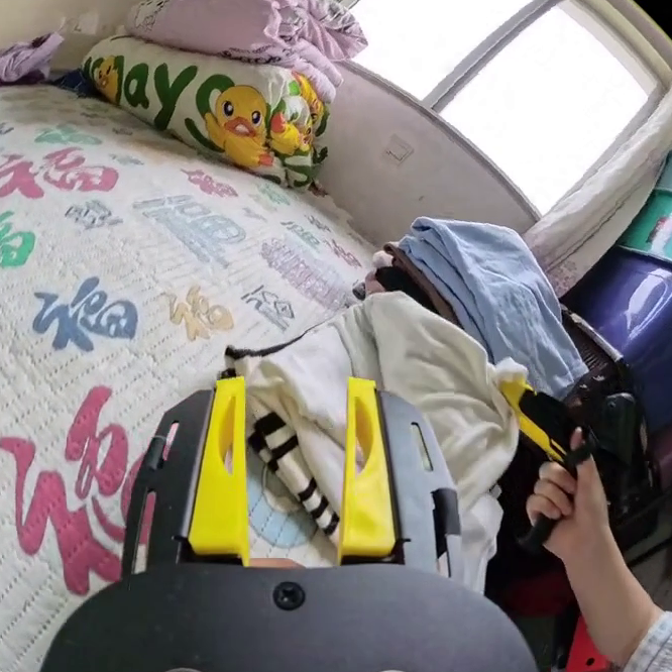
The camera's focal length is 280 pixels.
Out of pixel (323,239) and pixel (136,269), which one is the farther away?
Answer: pixel (323,239)
Estimate the camera's range to pixel (459,240). (in inches)
Answer: 24.1 inches
Is it pixel (123,498) or pixel (219,293) that's closer to the camera?
Answer: pixel (123,498)
So how far away from us is pixel (290,546) in this picture? (in inches)
Answer: 8.6 inches
Quick sanity check: pixel (423,189) more than 100 inches out from the camera?
Answer: no
What is the Euclidean distance between pixel (423,189) and pixel (136,269)? (in inches)
Answer: 59.7 inches
